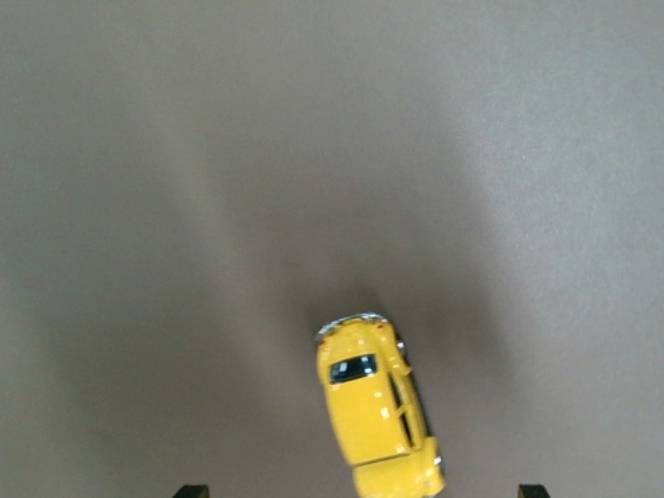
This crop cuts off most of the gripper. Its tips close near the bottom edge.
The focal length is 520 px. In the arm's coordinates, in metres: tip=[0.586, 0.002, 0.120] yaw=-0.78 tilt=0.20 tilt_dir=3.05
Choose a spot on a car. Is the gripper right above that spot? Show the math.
Car: pixel (374, 427)
Spot straight below the gripper: (415, 360)
Error right in the image ≈ -0.018 m
Error up in the image ≈ -0.023 m
Image right, in the arm's axes = (cos(yaw), sin(yaw)) = (cos(-0.78), sin(-0.78)) = (0.711, -0.703)
Image up, in the arm's axes = (-sin(yaw), cos(yaw)) = (0.703, 0.711)
Move = error right * image right + error up * image up = -0.018 * (0.711, -0.703) + (-0.023) * (0.703, 0.711) = (-0.029, -0.004) m
New position = tip + move = (0.586, 0.002) + (-0.029, -0.004) = (0.557, -0.002) m
Distance to move = sqrt((-0.029)^2 + (-0.004)^2) = 0.029 m
Lined up (within 0.02 m)? 0.029 >= 0.02, so no
